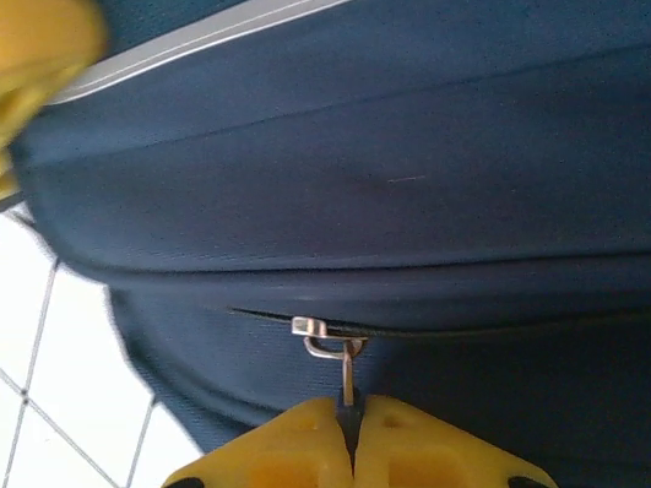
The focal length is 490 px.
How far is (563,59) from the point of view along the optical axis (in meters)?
0.08

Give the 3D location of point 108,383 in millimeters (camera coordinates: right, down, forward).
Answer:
(-115, 74, 260)

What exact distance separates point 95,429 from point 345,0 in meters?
0.26

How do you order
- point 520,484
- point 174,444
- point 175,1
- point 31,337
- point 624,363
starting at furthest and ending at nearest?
point 31,337 → point 174,444 → point 175,1 → point 624,363 → point 520,484

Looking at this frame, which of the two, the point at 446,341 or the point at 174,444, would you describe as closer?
the point at 446,341

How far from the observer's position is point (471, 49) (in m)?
0.09

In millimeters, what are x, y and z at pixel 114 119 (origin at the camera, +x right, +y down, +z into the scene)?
(-52, -31, 121)

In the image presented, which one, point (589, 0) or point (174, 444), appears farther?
point (174, 444)

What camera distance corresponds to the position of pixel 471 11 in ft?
0.29

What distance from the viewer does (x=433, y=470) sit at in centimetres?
7.0

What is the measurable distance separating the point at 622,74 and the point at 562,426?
6.7 cm

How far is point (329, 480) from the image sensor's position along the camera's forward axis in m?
0.06

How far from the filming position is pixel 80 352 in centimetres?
27.2

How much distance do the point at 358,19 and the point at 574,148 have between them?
48 millimetres

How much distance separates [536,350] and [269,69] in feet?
0.27

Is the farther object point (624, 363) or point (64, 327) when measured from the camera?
point (64, 327)

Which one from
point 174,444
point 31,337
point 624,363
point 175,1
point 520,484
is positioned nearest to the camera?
point 520,484

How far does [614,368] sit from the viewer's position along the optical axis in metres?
0.09

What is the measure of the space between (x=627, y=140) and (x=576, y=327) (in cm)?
3.6

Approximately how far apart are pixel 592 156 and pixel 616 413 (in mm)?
50

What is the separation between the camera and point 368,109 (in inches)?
3.84

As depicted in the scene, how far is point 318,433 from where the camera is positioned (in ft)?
0.25

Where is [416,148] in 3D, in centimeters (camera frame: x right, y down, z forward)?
(1.8, -1.8, 9.3)
